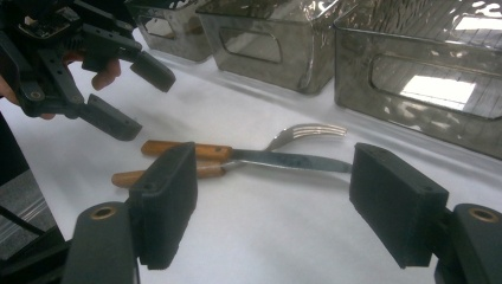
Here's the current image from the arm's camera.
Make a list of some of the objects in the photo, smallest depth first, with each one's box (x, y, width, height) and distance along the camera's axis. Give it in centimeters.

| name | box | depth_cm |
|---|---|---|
| clear gray plastic bin | [334, 0, 168, 159] | 16.4 |
| knife with wooden handle | [114, 141, 238, 44] | 21.2 |
| clear gray plastic bin | [197, 0, 158, 93] | 23.2 |
| clear gray plastic bin | [125, 0, 87, 62] | 34.3 |

